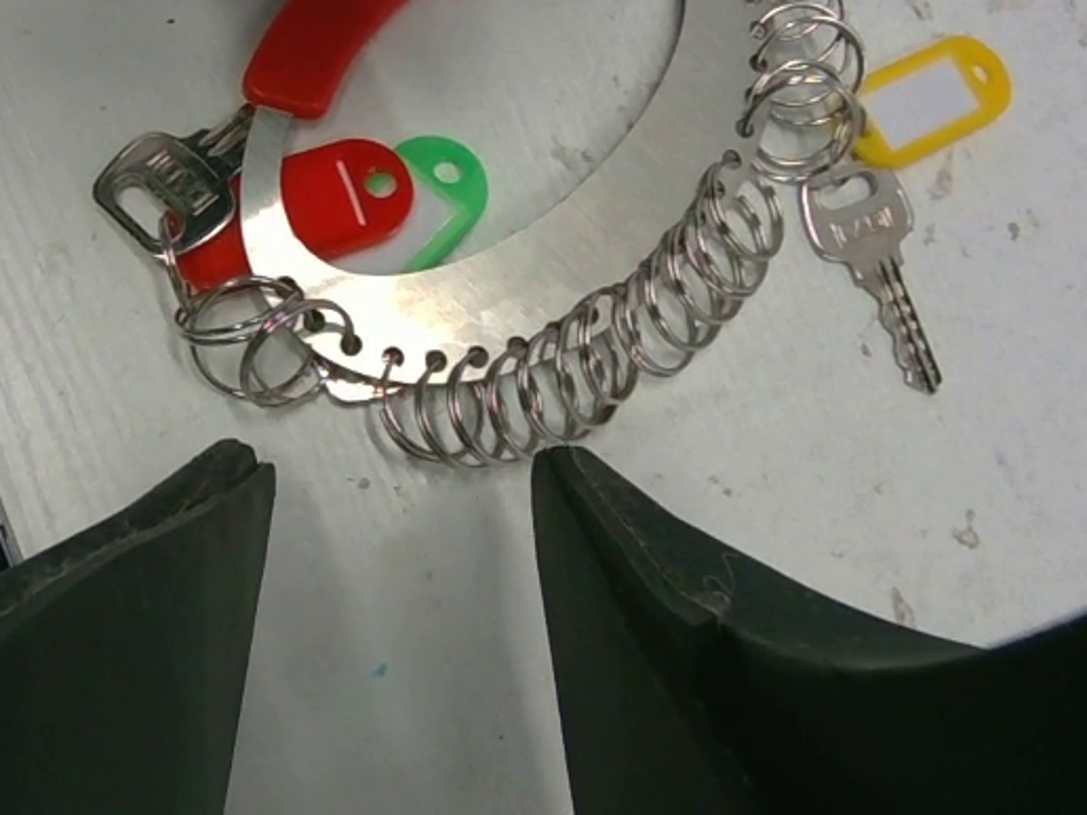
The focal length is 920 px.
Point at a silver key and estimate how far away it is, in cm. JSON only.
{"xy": [860, 230], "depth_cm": 19.9}
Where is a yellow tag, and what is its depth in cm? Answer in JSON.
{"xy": [934, 97], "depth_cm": 20.8}
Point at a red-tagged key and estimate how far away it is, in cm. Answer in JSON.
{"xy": [346, 182], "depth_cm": 17.7}
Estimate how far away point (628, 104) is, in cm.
19.6
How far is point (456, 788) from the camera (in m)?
0.17
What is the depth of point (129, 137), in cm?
17.5
